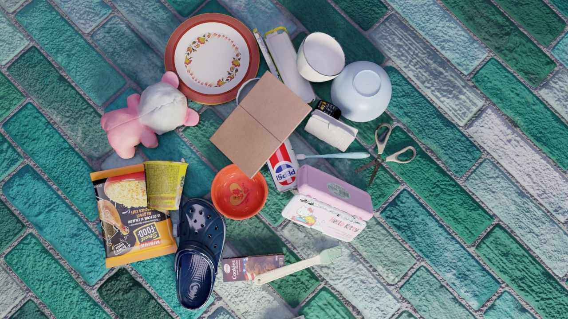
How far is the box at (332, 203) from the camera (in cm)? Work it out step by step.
Opposite edges: (297, 184), (373, 215)
Actual span ~ 18.7 cm
Span in the image = sqrt((373 - 297)**2 + (215 - 184)**2) = 82 px
Focal length ~ 410 px
Depth = focal length * actual span / span in the image = 410 * 18.7 / 82 = 93.5 cm
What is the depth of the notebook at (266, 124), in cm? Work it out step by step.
Opposite edges: (289, 89), (229, 159)
Actual span ~ 20.9 cm
Span in the image = sqrt((289 - 229)**2 + (159 - 89)**2) = 92 px
Depth = focal length * actual span / span in the image = 410 * 20.9 / 92 = 93.1 cm
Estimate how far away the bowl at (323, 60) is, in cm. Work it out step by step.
Opposite edges: (321, 32), (321, 82)
Actual span ~ 11.8 cm
Span in the image = 82 - 32 = 50 px
Depth = focal length * actual span / span in the image = 410 * 11.8 / 50 = 96.8 cm
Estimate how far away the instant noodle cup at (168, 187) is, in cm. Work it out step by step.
Opposite edges: (165, 160), (165, 210)
Actual span ~ 11.1 cm
Span in the image = 210 - 160 = 50 px
Depth = focal length * actual span / span in the image = 410 * 11.1 / 50 = 91.0 cm
